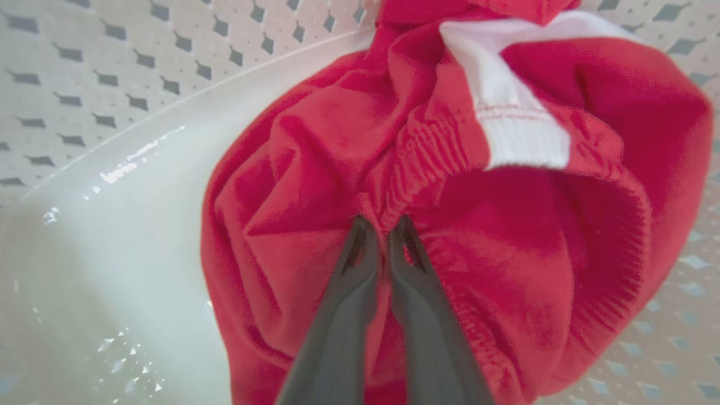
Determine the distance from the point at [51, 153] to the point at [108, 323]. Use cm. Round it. That's roughly 7 cm.
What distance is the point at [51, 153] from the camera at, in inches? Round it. Maybe 5 in.
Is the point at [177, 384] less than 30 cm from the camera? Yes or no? Yes
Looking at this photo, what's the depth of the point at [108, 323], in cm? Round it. It's about 15 cm away.
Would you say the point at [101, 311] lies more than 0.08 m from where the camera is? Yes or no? Yes
